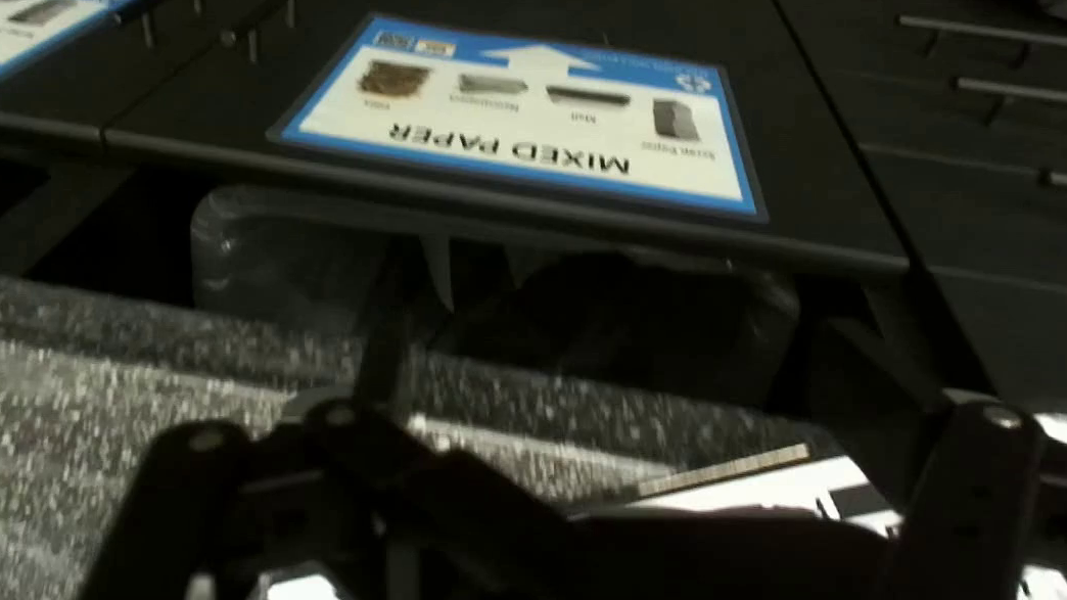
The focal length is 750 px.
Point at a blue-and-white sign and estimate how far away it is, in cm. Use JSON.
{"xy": [606, 121], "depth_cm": 51.0}
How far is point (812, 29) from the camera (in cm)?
71.5
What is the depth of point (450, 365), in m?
0.288
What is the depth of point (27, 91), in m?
0.469
